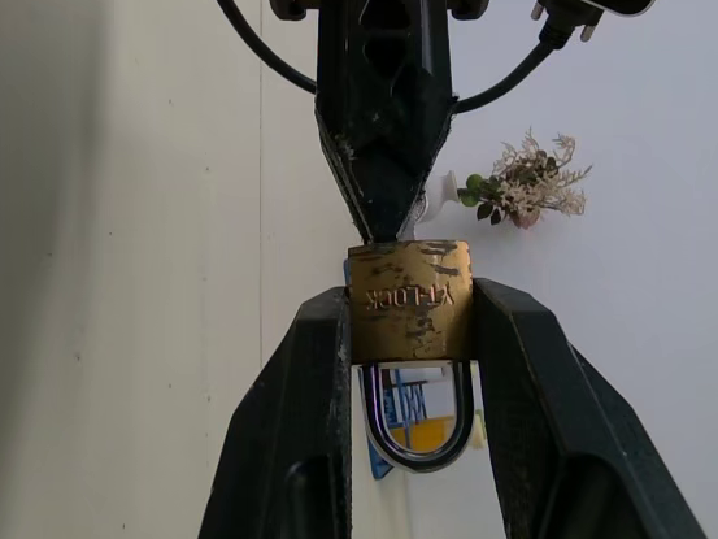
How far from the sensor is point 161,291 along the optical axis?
24.9cm

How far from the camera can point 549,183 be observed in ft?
2.138

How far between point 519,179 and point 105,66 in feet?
1.789

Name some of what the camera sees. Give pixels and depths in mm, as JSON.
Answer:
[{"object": "brass padlock", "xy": [409, 300], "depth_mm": 96}]

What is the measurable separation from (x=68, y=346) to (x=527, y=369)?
0.179 m

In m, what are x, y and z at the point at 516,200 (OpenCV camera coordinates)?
(0.203, -0.089, 0.661)

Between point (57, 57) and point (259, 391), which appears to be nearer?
point (259, 391)

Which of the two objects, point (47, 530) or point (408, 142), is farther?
point (47, 530)

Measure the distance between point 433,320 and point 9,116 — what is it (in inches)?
6.95

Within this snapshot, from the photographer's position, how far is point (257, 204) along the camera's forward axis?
37.4cm

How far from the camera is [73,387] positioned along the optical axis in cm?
18.9

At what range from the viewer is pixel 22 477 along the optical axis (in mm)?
164

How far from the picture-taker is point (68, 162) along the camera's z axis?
0.671 ft

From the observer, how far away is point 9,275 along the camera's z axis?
0.560 ft

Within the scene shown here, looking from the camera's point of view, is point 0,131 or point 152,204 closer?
point 0,131

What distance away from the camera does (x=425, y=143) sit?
0.334ft

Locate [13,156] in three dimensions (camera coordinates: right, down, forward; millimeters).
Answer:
(-123, -40, 179)

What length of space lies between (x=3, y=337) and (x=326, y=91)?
0.454 ft
